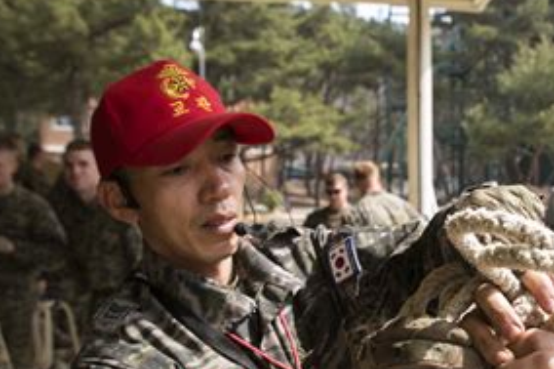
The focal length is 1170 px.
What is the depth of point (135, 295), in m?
1.395
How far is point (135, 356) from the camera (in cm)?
129.5
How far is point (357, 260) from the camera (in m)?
1.444
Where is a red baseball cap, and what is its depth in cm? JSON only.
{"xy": [164, 118], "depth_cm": 135.7}
